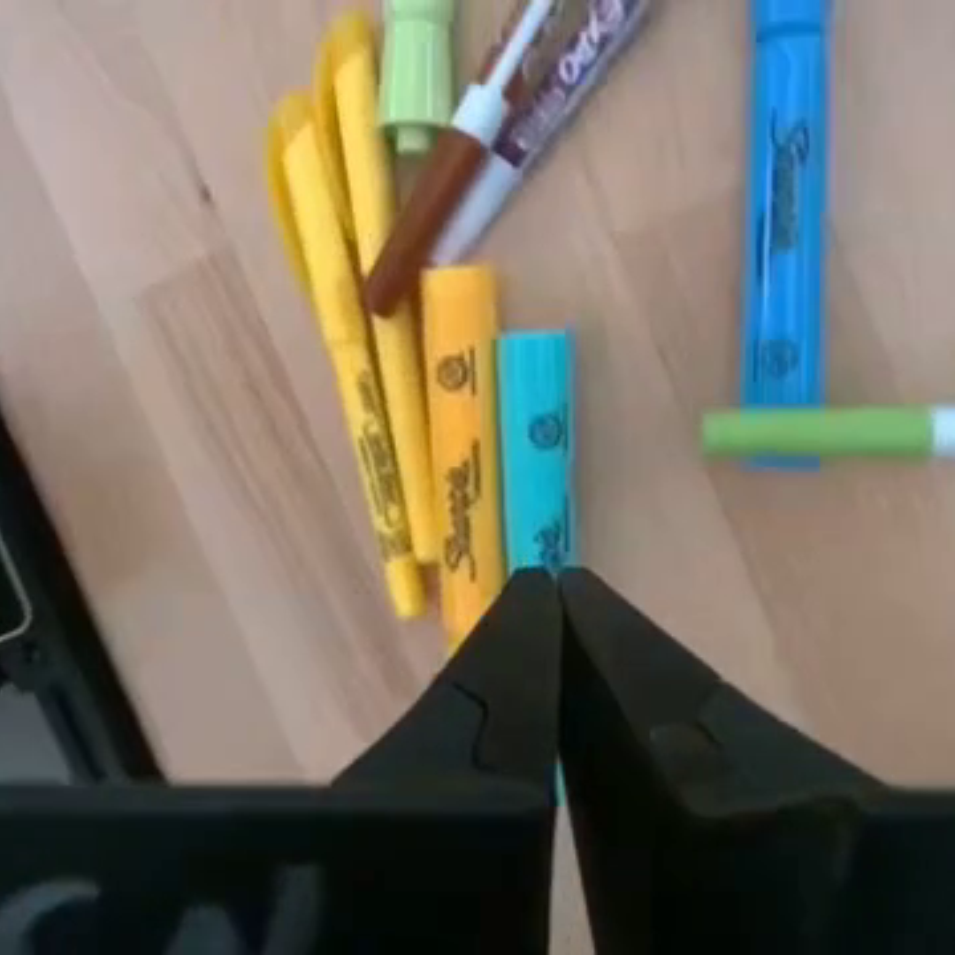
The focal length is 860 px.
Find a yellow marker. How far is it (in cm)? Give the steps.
Pixel: (301, 163)
Endpoints: (282, 100), (411, 615)
Size in the image = sqrt((411 - 282)**2 + (615 - 100)**2) = 531 px
True size ~ 13.6 cm
Depth = focal length * true size / size in the image = 860 * 13.6 / 531 = 22.0 cm
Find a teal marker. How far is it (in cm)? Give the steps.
Pixel: (537, 356)
Endpoints: (503, 453), (572, 451)
Size in the image = sqrt((572 - 503)**2 + (453 - 451)**2) = 69 px
True size ~ 1.7 cm
Depth = focal length * true size / size in the image = 860 * 1.7 / 69 = 21.2 cm
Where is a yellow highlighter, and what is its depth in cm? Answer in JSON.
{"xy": [348, 80], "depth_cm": 20.6}
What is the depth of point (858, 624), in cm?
21.0
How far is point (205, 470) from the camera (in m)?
0.248
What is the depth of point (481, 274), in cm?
20.3
